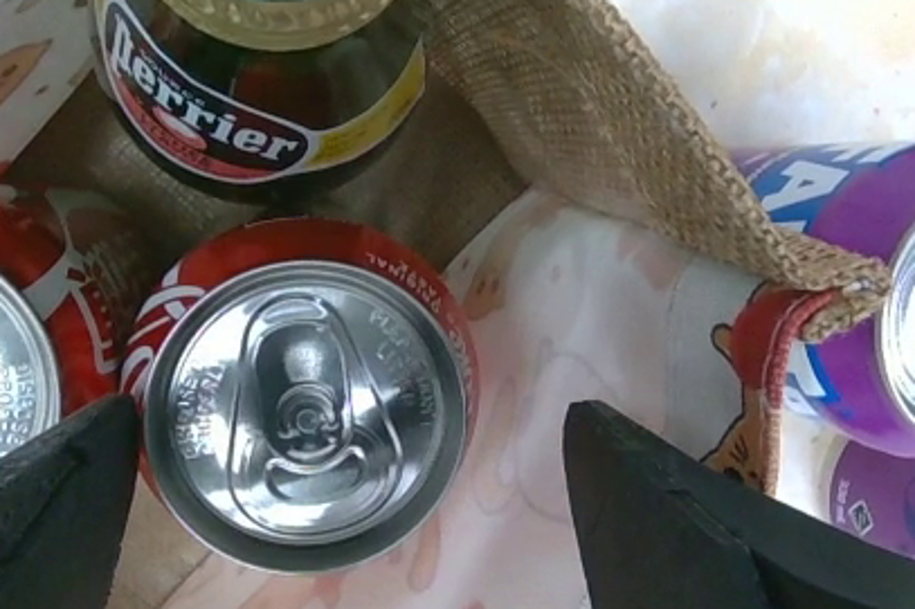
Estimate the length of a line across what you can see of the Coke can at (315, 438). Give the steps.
Real size ≈ 6.0 cm
Edges: (262, 224), (347, 564)
Size in the image = sqrt((347 - 262)^2 + (564 - 224)^2) = 350 px
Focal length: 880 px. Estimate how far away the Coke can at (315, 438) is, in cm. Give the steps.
Depth = focal length * real size / size in the image = 880 * 6.0 / 350 = 15.1 cm
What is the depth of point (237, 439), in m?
0.14
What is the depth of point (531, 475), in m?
0.17
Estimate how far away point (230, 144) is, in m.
0.13
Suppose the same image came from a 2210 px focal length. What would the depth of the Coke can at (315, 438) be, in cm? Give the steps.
Depth = focal length * real size / size in the image = 2210 * 6.0 / 350 = 37.9 cm
